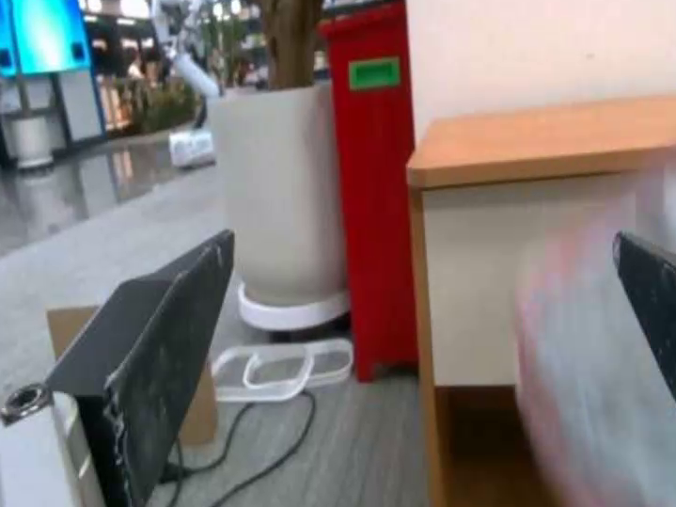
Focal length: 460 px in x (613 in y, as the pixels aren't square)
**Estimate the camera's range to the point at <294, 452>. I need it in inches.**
34.1 in

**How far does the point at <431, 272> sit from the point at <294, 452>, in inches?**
22.0 in

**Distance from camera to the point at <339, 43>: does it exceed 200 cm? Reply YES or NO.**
NO

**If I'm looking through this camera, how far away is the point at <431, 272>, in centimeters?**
39.9 cm

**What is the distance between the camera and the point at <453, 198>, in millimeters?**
376 mm

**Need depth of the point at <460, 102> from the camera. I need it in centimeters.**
69.3 cm

